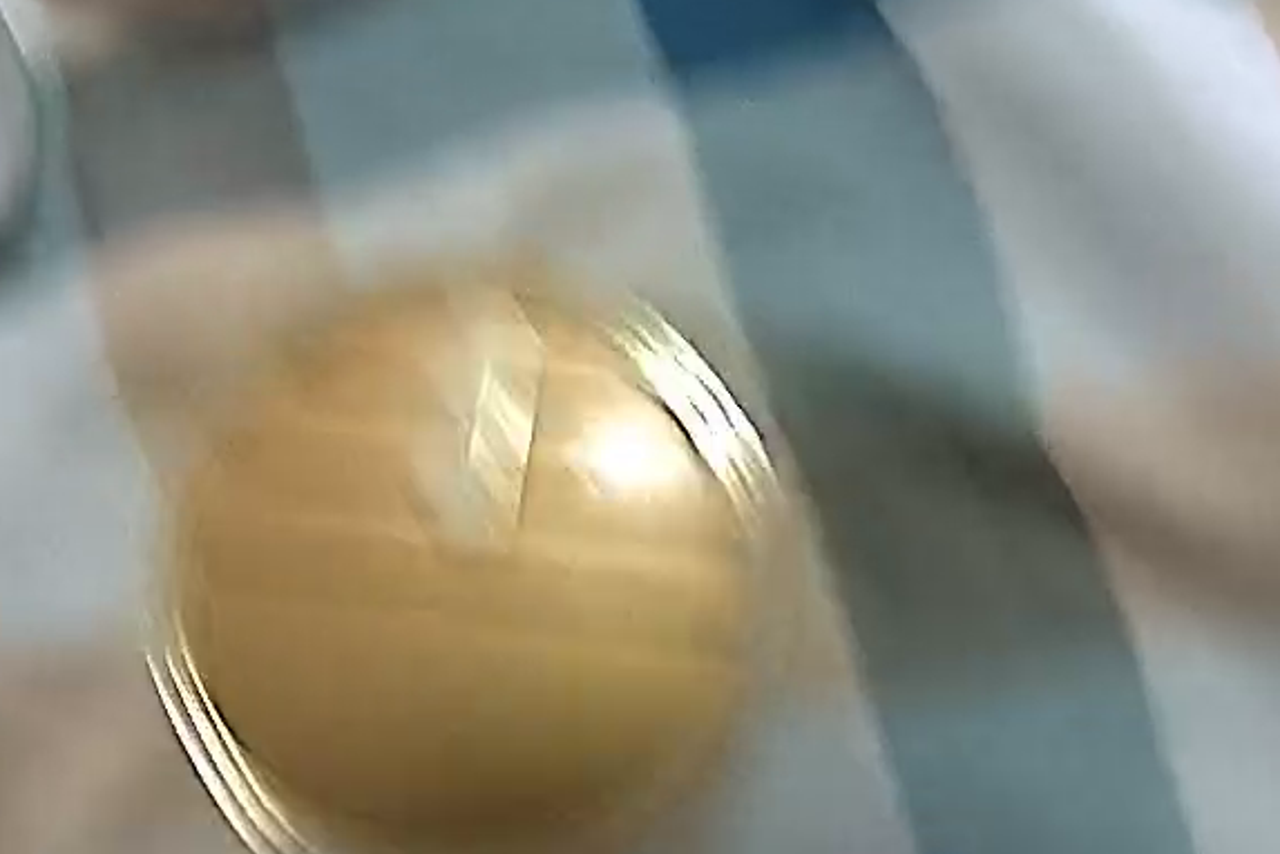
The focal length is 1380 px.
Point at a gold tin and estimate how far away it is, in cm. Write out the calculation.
Pixel: (472, 577)
Opposite edges: (164, 574), (766, 606)
Apparent span = √((766 - 164)² + (606 - 574)²) = 603 px
Actual span ≈ 5.9 cm
Depth = focal length · actual span / apparent span = 1380 · 5.9 / 603 = 13.5 cm
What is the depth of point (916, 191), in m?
0.140
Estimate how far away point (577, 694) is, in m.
0.125
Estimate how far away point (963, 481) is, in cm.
14.1
